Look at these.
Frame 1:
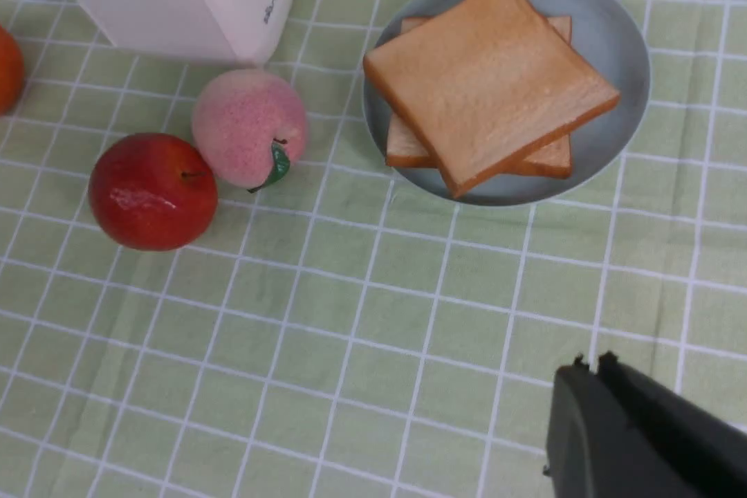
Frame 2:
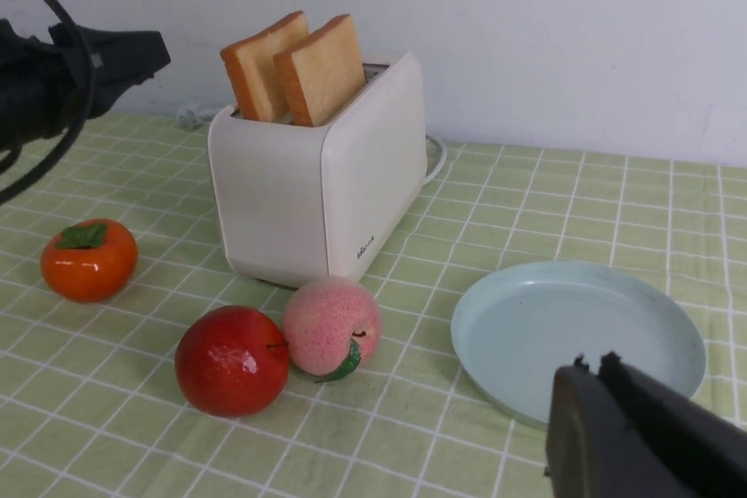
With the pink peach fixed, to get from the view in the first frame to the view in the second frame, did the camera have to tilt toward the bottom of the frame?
no

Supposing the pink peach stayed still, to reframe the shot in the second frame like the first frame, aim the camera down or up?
down

